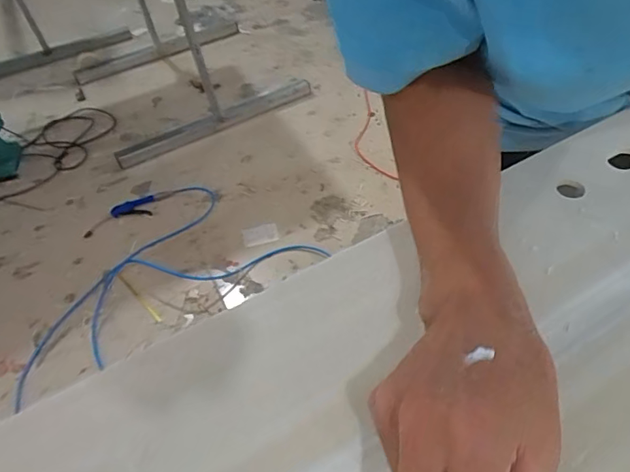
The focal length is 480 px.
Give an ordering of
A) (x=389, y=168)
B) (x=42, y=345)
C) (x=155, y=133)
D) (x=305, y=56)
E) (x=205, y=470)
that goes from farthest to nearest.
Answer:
(x=305, y=56) > (x=155, y=133) > (x=389, y=168) > (x=42, y=345) > (x=205, y=470)

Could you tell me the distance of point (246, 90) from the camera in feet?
6.640

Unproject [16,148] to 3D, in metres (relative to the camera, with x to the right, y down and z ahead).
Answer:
(-1.090, -0.325, 1.862)

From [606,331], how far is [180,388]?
0.856ft

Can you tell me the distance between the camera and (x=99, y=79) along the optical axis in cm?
213.8

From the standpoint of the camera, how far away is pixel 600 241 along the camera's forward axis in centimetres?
32.6

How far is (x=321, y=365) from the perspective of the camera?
0.968 ft

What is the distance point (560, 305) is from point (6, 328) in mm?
1507

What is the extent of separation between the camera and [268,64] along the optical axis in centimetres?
219.3

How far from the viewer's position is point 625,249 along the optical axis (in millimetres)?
319

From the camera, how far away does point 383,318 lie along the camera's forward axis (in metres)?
0.310

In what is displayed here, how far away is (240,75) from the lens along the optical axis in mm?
2132

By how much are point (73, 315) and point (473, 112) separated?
4.518ft

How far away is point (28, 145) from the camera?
189.4 centimetres

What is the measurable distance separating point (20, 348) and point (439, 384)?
57.23 inches

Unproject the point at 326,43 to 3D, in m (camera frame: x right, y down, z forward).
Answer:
(0.054, -0.861, 2.123)

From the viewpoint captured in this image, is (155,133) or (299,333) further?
(155,133)

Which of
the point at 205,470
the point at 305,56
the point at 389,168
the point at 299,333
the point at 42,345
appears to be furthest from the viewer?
the point at 305,56

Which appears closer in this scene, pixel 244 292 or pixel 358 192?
pixel 244 292

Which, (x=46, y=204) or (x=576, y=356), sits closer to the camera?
(x=576, y=356)

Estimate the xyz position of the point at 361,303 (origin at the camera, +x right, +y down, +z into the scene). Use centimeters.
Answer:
(3.1, 4.5, 32.1)

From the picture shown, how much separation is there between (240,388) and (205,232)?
1.311 metres

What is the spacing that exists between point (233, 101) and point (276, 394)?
5.857 feet
